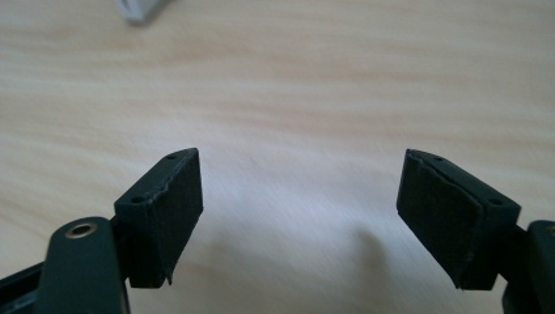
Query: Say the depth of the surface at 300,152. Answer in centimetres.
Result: 13.7 centimetres
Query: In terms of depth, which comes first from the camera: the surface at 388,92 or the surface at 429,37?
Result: the surface at 388,92
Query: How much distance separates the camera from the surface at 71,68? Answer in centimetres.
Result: 16.8 centimetres
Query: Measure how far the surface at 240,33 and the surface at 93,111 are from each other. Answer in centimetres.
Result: 10.1 centimetres
